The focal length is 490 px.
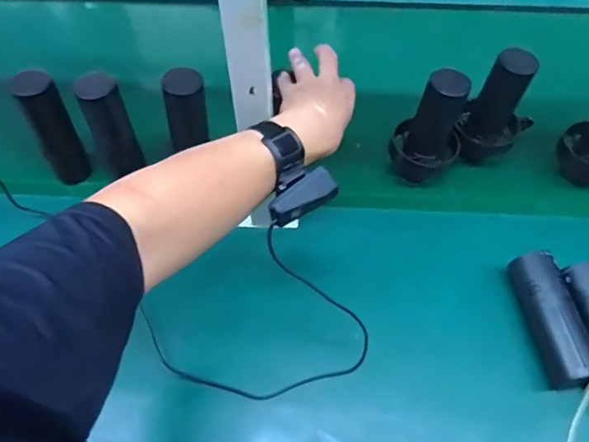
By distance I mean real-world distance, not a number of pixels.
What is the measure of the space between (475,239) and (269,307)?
12.15 inches

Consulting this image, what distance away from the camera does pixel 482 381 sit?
59.1 cm

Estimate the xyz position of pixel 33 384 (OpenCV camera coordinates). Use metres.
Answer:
(-0.143, 0.090, 0.258)

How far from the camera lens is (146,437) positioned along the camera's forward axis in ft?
1.910

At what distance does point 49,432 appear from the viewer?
0.259 metres

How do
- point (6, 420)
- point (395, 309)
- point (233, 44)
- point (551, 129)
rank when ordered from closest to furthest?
1. point (6, 420)
2. point (233, 44)
3. point (395, 309)
4. point (551, 129)

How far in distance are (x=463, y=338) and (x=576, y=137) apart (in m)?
0.368

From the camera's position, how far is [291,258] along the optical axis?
2.194 ft

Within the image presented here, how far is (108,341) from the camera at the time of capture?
359 mm

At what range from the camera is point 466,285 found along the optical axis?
663 mm

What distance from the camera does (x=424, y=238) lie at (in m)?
0.695

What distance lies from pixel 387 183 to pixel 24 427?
63.4cm

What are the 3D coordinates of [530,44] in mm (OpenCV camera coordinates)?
(447, -331, 965)

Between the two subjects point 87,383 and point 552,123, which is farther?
point 552,123

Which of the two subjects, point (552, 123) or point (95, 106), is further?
point (552, 123)

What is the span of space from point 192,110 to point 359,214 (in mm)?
268

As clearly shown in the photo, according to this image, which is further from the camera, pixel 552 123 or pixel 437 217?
pixel 552 123

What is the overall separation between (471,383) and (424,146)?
12.99 inches

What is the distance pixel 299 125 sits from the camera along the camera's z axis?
1.644 feet

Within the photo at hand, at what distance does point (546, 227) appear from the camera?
0.716 metres

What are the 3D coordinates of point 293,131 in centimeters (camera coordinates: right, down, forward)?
(-0.1, -8.7, 49.5)

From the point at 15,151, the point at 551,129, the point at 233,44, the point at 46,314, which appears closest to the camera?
the point at 46,314

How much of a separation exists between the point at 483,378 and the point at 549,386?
0.245 ft
